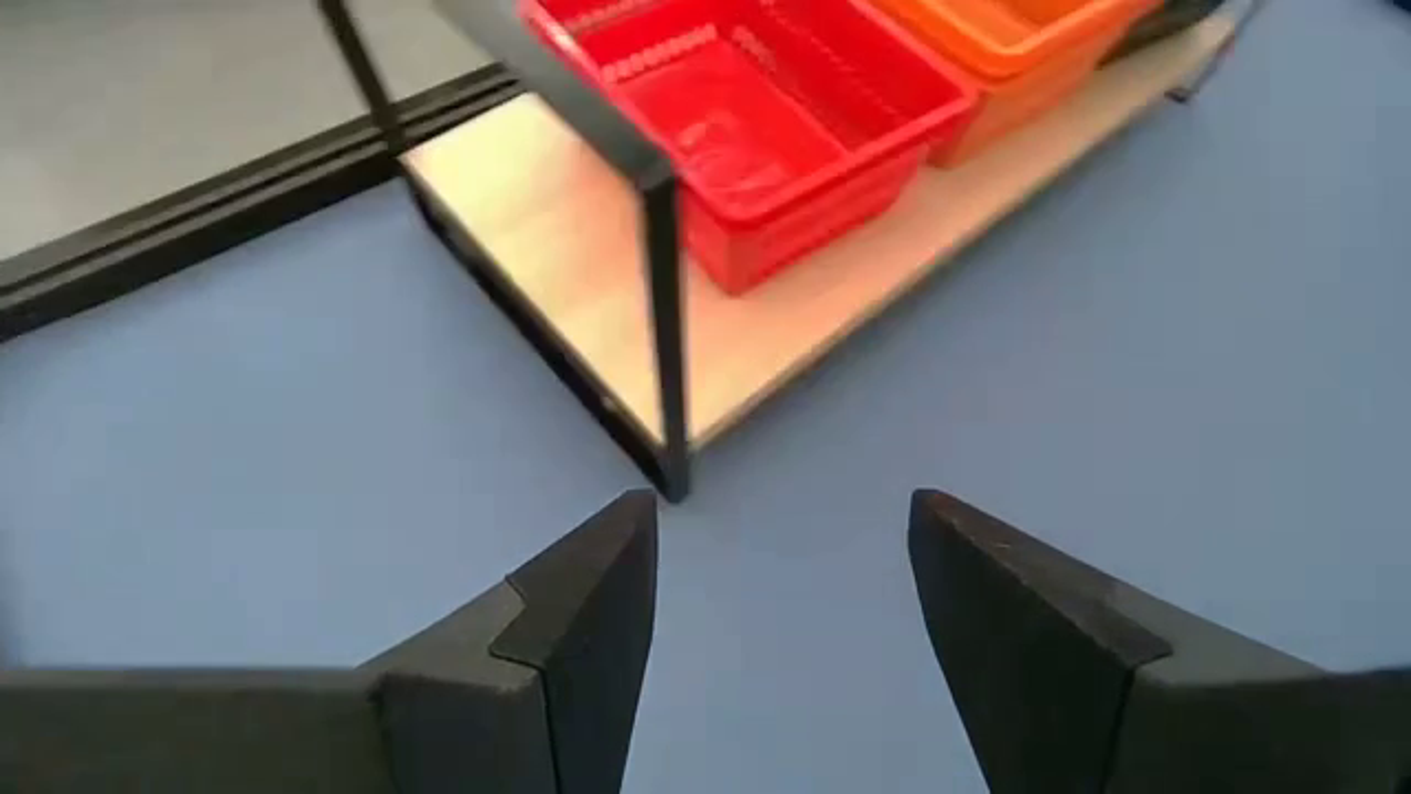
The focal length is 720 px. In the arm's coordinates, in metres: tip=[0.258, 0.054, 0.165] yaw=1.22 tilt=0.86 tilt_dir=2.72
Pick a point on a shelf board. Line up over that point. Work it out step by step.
Shelf board: at (512, 175)
Spot straight below the gripper: (705, 684)
Error right in the picture ≈ -0.090 m
Error up in the picture ≈ 0.210 m
Picture right, in the arm's axes = (cos(yaw), sin(yaw)) = (cos(1.22), sin(1.22)) = (0.344, 0.939)
Picture up, in the arm's axes = (-sin(yaw), cos(yaw)) = (-0.939, 0.344)
Move = error right × picture right + error up × picture up = -0.090 × (0.344, 0.939) + 0.210 × (-0.939, 0.344) = (-0.228, -0.012) m
Goal = tip + move = (0.258, 0.054) + (-0.228, -0.012) = (0.030, 0.042) m
Length of the move = √((-0.228)² + (-0.012)²) = 0.228 m
Lined up before the move (within 0.02 m)? 0.228 ≥ 0.02, so no
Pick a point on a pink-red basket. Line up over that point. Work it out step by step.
Pink-red basket: at (785, 91)
Spot straight below the gripper: (705, 684)
Error right in the picture ≈ 0.033 m
Error up in the picture ≈ 0.251 m
Picture right, in the arm's axes = (cos(yaw), sin(yaw)) = (cos(1.22), sin(1.22)) = (0.344, 0.939)
Picture up, in the arm's axes = (-sin(yaw), cos(yaw)) = (-0.939, 0.344)
Move = error right × picture right + error up × picture up = 0.033 × (0.344, 0.939) + 0.251 × (-0.939, 0.344) = (-0.224, 0.117) m
Goal = tip + move = (0.258, 0.054) + (-0.224, 0.117) = (0.034, 0.171) m
Length of the move = √((-0.224)² + 0.117²) = 0.253 m
Lined up before the move (within 0.02 m)? 0.253 ≥ 0.02, so no
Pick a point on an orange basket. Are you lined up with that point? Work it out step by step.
Orange basket: at (1030, 45)
Spot straight below the gripper: (705, 684)
Error right in the picture ≈ 0.111 m
Error up in the picture ≈ 0.205 m
Picture right, in the arm's axes = (cos(yaw), sin(yaw)) = (cos(1.22), sin(1.22)) = (0.344, 0.939)
Picture up, in the arm's axes = (-sin(yaw), cos(yaw)) = (-0.939, 0.344)
Move = error right × picture right + error up × picture up = 0.111 × (0.344, 0.939) + 0.205 × (-0.939, 0.344) = (-0.154, 0.175) m
Goal = tip + move = (0.258, 0.054) + (-0.154, 0.175) = (0.104, 0.229) m
Length of the move = √((-0.154)² + 0.175²) = 0.233 m
Lined up (within 0.02 m)? 0.233 ≥ 0.02, so no
